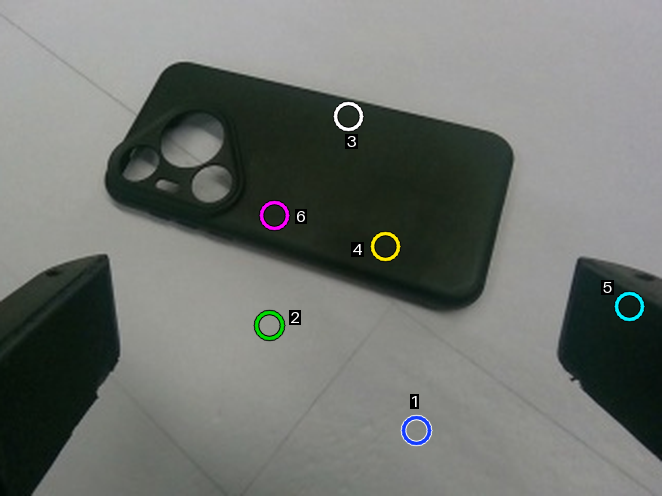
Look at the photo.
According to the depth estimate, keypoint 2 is 17.7 centimetres from the camera.
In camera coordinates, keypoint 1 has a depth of 16.3 centimetres.
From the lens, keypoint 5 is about 8.1 centimetres away.
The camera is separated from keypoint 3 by 19.8 centimetres.
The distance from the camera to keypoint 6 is 18.2 centimetres.
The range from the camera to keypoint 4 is 17.7 centimetres.
